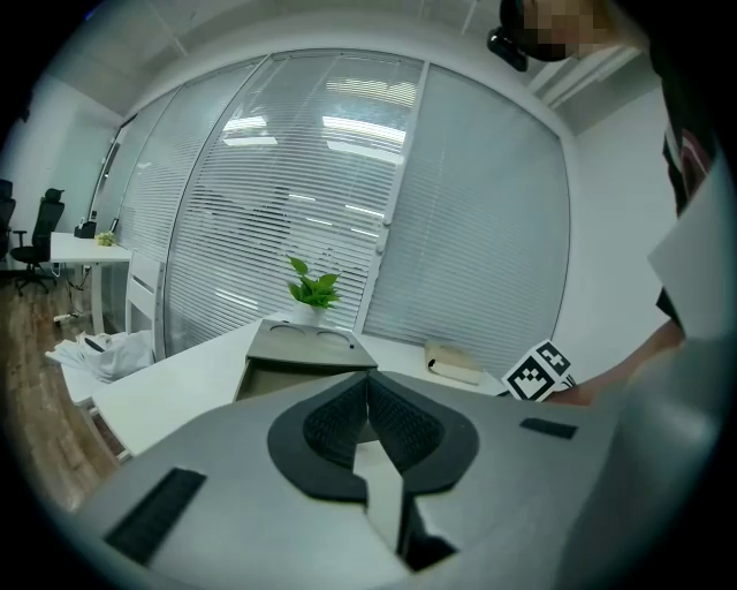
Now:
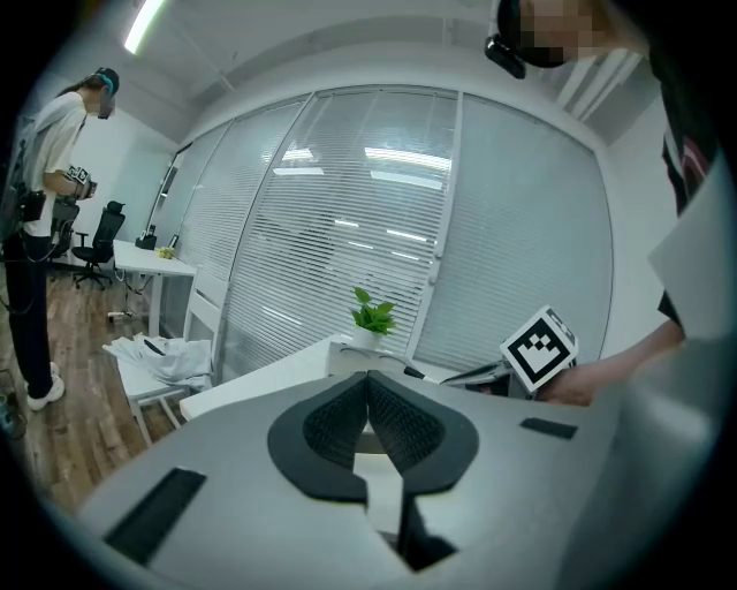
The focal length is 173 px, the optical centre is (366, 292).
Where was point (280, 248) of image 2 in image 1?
[227, 227]
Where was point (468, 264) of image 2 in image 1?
[420, 238]
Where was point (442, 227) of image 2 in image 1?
[392, 197]
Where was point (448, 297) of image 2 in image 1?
[399, 272]
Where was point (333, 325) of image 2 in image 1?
[280, 305]
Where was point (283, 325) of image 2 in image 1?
[230, 308]
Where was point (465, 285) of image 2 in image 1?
[417, 259]
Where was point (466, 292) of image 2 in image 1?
[418, 266]
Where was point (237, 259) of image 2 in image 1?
[181, 240]
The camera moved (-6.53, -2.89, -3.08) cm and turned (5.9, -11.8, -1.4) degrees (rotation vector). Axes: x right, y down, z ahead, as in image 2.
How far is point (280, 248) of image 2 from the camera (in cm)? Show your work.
In image 1: (227, 227)
Lens distortion: too large to triangulate
Depth by eye ≈ 84.4 cm
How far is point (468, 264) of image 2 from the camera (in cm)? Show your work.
In image 1: (420, 238)
Lens distortion: too large to triangulate
Depth by eye ≈ 64.9 cm
